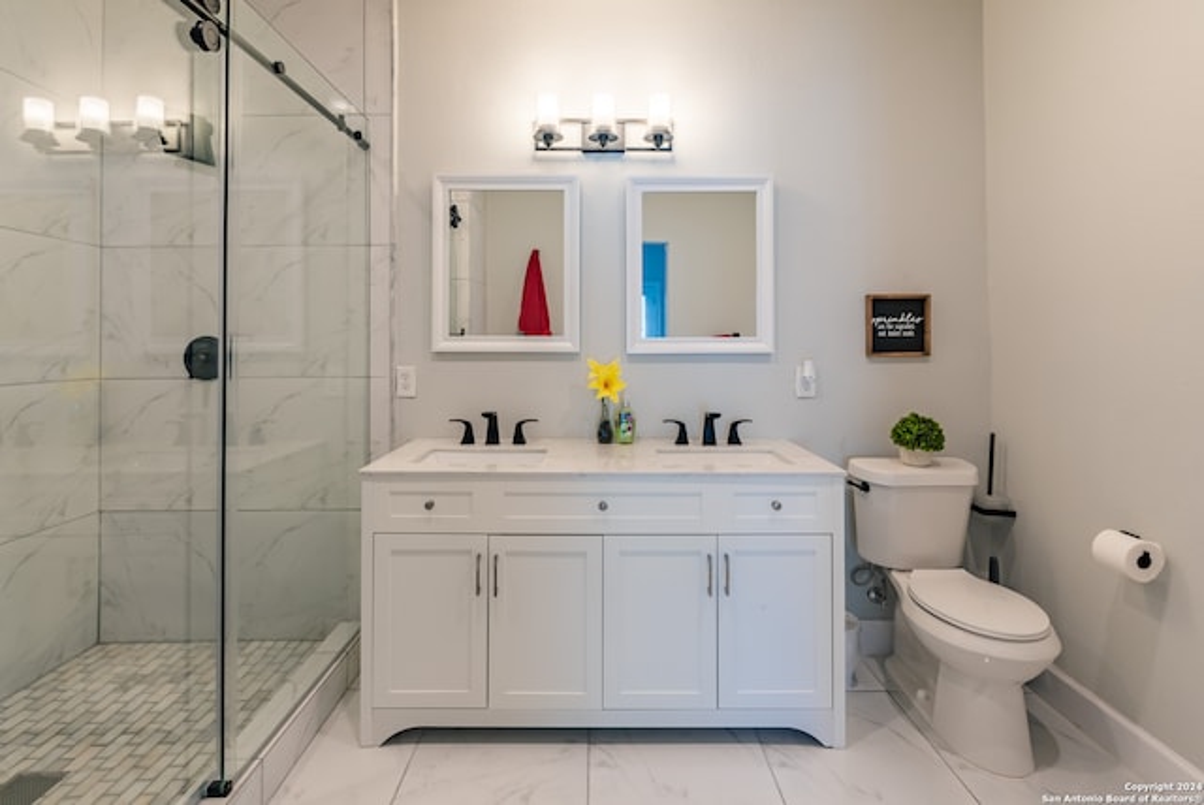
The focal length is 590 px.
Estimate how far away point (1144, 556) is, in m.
1.549
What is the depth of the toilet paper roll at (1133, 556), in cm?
154.2
